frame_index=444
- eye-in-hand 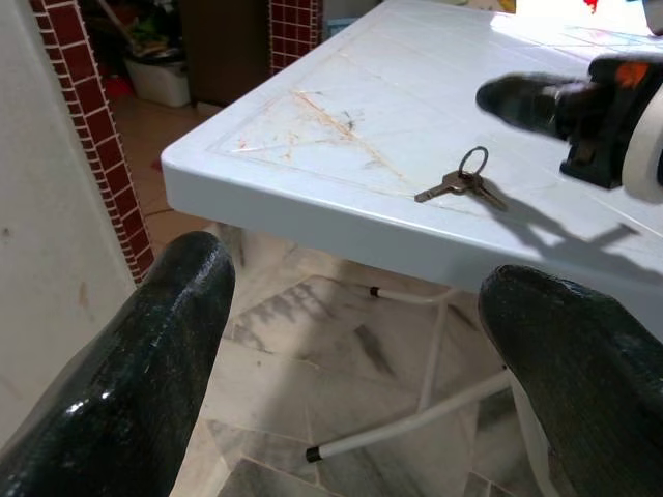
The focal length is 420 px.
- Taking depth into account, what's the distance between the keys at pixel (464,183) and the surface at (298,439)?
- 73.1 cm
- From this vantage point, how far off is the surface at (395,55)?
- 56.1 cm
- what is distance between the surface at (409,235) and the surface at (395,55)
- 38.1 cm
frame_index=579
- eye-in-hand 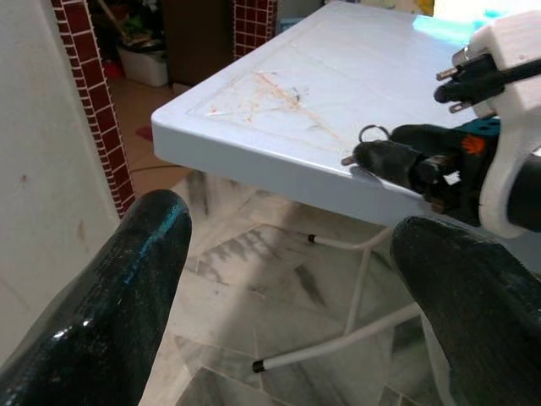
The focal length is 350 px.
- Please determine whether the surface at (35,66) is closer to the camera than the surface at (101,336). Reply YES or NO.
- NO
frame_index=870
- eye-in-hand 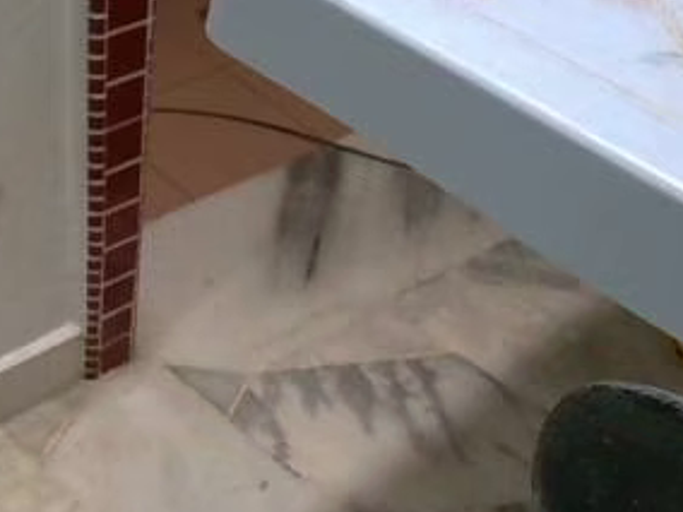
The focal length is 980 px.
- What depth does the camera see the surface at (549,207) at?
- 31.1 cm
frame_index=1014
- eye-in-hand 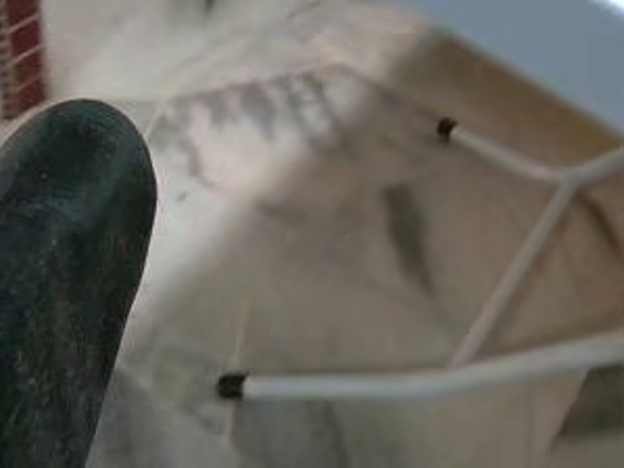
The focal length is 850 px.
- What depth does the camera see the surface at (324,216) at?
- 102.5 cm
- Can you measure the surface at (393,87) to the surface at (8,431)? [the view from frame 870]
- 80.7 cm
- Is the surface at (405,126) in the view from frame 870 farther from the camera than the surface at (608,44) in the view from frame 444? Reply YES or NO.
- NO
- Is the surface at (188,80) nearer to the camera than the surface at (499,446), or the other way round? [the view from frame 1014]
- the surface at (499,446)
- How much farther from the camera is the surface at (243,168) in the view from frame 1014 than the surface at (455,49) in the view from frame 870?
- 72.2 cm
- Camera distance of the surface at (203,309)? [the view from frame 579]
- 94.7 cm
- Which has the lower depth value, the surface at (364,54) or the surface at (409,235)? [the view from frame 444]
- the surface at (409,235)
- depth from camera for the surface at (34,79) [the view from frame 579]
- 59.8 cm
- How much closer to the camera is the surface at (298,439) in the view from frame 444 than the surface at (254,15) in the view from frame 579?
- 46.2 cm
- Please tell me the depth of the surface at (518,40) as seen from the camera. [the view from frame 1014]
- 25.8 cm
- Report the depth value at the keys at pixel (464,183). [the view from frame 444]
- 30.9 cm
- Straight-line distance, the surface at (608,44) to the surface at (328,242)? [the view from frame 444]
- 70.8 cm
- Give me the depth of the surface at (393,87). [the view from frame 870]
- 33.3 cm
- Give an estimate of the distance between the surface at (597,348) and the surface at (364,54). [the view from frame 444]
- 55.7 cm
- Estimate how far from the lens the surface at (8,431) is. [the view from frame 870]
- 100.6 cm
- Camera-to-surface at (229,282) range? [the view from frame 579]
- 101.7 cm
